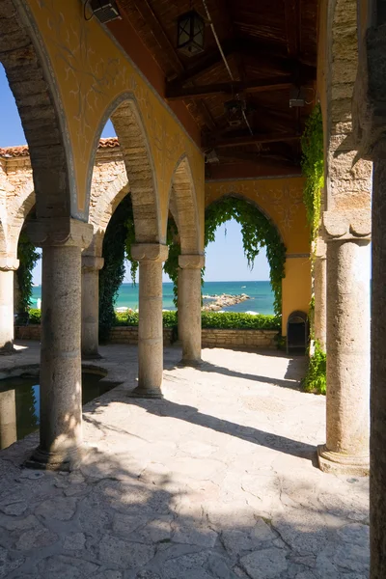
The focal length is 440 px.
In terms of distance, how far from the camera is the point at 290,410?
644cm

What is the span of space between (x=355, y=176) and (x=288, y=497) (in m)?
2.95

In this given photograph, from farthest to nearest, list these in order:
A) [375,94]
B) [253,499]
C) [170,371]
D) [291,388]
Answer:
[170,371], [291,388], [253,499], [375,94]

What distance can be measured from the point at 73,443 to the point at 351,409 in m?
2.81

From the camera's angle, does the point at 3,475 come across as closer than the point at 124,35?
Yes

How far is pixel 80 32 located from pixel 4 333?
8878 millimetres

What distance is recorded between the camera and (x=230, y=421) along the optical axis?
5.93 m

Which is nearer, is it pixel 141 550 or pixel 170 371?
pixel 141 550

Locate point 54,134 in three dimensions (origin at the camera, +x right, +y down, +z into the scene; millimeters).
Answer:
(-1357, -1518, 4348)

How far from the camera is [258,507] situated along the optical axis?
3.69 metres

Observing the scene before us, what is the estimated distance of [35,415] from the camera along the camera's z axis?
7.00 m

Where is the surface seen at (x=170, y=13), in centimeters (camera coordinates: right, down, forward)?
(-31, -379, 610)

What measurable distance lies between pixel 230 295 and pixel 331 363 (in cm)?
7263

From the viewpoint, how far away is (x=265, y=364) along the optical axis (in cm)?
1025

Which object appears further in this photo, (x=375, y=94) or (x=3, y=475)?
(x=3, y=475)

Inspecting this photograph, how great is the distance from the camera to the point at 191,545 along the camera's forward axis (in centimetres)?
315

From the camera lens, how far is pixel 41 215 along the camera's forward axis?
456cm

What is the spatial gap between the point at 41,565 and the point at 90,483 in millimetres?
1160

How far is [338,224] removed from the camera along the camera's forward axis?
13.6 ft

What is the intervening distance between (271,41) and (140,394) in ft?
19.6

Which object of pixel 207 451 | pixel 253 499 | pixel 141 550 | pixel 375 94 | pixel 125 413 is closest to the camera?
pixel 375 94

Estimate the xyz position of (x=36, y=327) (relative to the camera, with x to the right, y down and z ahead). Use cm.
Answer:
(-541, 132, 1531)

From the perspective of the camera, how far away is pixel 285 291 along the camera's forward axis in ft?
40.7
